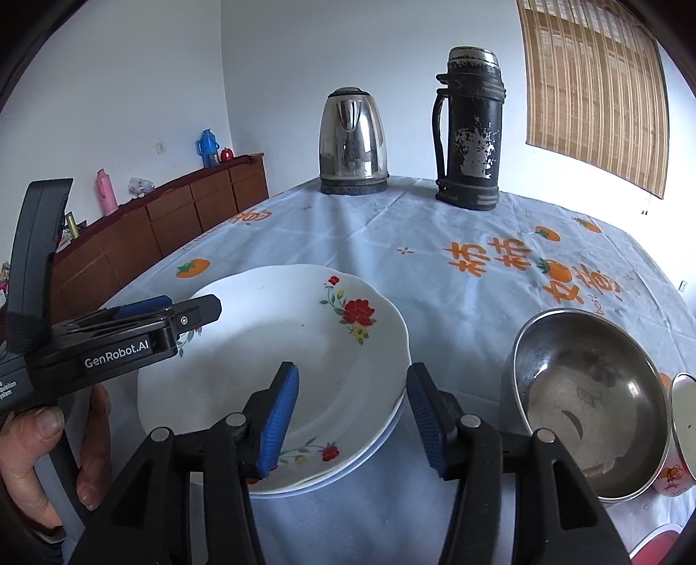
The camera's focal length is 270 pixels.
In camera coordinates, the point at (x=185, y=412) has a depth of 12.8 cm.
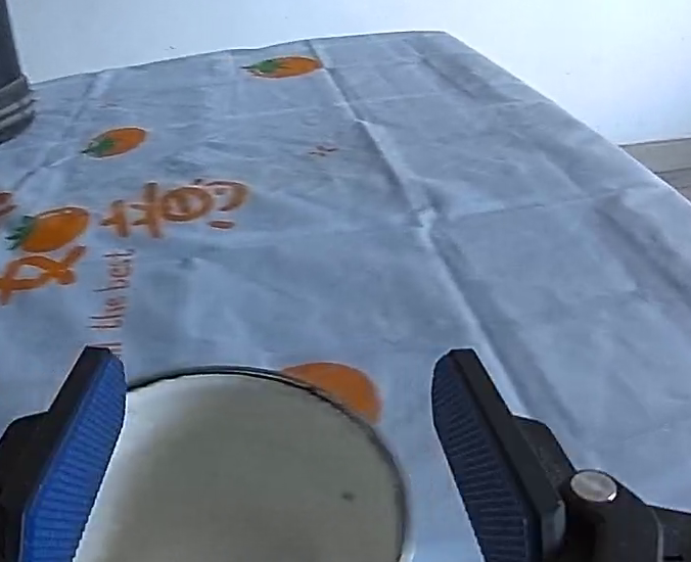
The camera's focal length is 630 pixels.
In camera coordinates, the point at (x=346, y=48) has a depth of 68.5 cm.
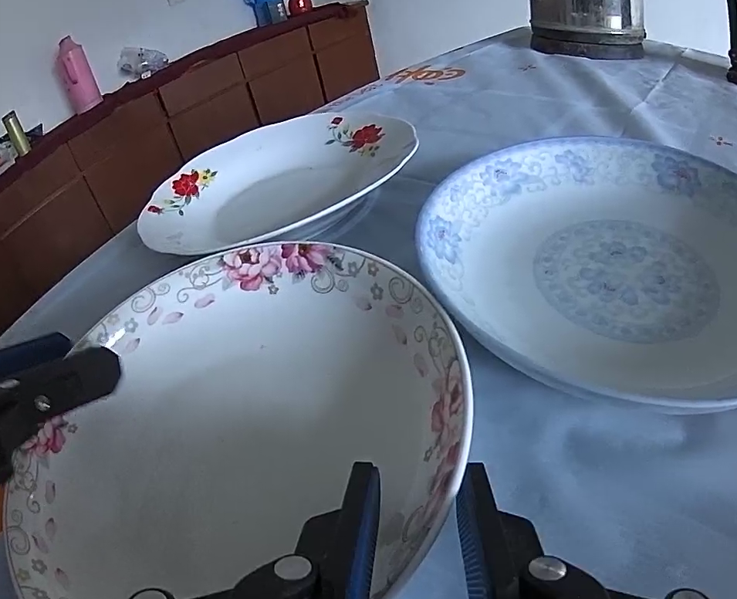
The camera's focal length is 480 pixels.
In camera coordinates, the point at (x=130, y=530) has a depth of 13.8 cm.
